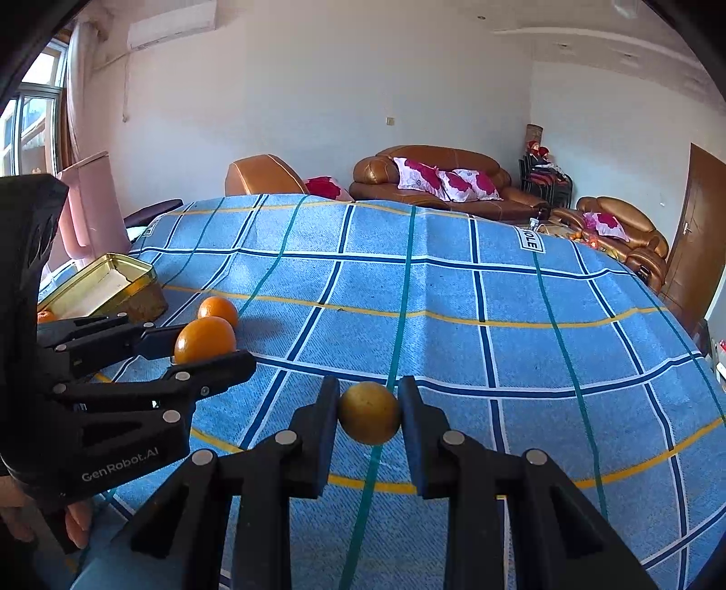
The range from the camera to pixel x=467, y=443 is 73 mm.
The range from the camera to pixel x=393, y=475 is 134 mm.
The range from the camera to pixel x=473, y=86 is 2363 mm.
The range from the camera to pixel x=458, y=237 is 309 mm.
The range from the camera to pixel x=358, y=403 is 102 mm.
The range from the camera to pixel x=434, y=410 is 94 mm.
